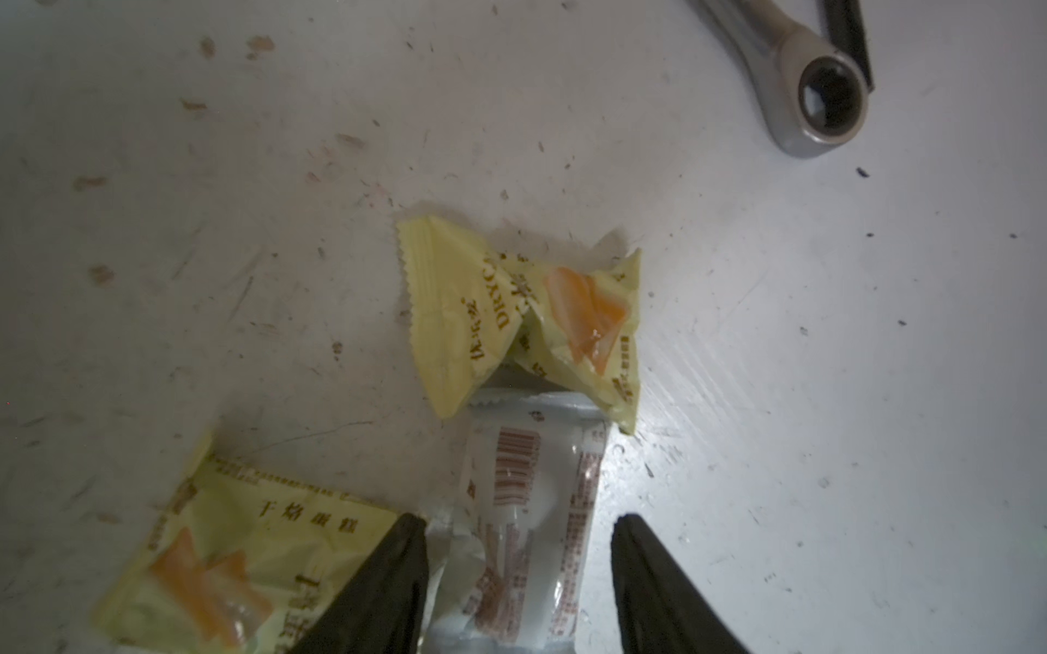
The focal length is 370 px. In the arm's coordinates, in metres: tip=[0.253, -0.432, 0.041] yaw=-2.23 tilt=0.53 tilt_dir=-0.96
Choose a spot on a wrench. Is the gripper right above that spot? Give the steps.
Wrench: at (812, 91)
Where the gripper would land: (517, 515)
Offset right in the image: about 0.102 m
Offset up in the image: about 0.127 m
Image right, in the arm's axes = (cos(yaw), sin(yaw)) = (cos(-2.23), sin(-2.23)) = (-0.612, -0.790)
Image up, in the arm's axes = (-sin(yaw), cos(yaw)) = (0.790, -0.612)
Move = offset right * image right + offset up * image up = 0.102 * (-0.612, -0.790) + 0.127 * (0.790, -0.612) = (0.038, -0.158) m
Goal = tip + move = (0.253, -0.432) + (0.038, -0.158) = (0.291, -0.590) m
Distance to move = sqrt(0.038^2 + (-0.158)^2) = 0.163 m
Lined up (within 0.02 m)? 0.163 >= 0.02, so no
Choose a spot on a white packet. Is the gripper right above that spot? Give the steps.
White packet: at (510, 582)
Where the gripper would land: (517, 515)
Offset right in the image: about -0.002 m
Offset up in the image: about -0.018 m
Image right, in the arm's axes = (cos(yaw), sin(yaw)) = (cos(-2.23), sin(-2.23)) = (-0.612, -0.790)
Image up, in the arm's axes = (-sin(yaw), cos(yaw)) = (0.790, -0.612)
Move = offset right * image right + offset up * image up = -0.002 * (-0.612, -0.790) + (-0.018) * (0.790, -0.612) = (-0.013, 0.013) m
Goal = tip + move = (0.253, -0.432) + (-0.013, 0.013) = (0.240, -0.419) m
Distance to move = sqrt((-0.013)^2 + 0.013^2) = 0.018 m
Lined up (within 0.02 m)? 0.018 < 0.02, so yes
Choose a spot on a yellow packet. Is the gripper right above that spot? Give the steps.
Yellow packet: at (496, 305)
Where the gripper would land: (517, 515)
Offset right in the image: about -0.007 m
Offset up in the image: about 0.055 m
Image right, in the arm's axes = (cos(yaw), sin(yaw)) = (cos(-2.23), sin(-2.23)) = (-0.612, -0.790)
Image up, in the arm's axes = (-sin(yaw), cos(yaw)) = (0.790, -0.612)
Move = offset right * image right + offset up * image up = -0.007 * (-0.612, -0.790) + 0.055 * (0.790, -0.612) = (0.048, -0.028) m
Goal = tip + move = (0.253, -0.432) + (0.048, -0.028) = (0.301, -0.460) m
Distance to move = sqrt(0.048^2 + (-0.028)^2) = 0.056 m
Lined up (within 0.02 m)? 0.056 >= 0.02, so no
